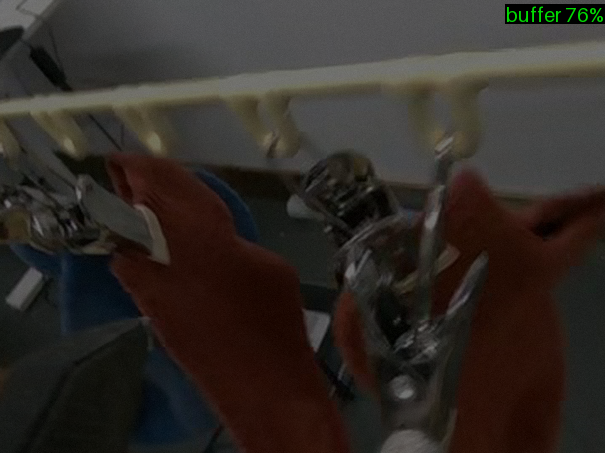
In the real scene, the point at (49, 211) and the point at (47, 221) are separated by 0.3 cm, point to point.
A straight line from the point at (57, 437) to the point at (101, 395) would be 1.4 cm long.
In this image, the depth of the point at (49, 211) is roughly 20.3 cm.
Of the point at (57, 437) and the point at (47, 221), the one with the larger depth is the point at (47, 221).
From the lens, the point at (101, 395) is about 8.6 cm away.
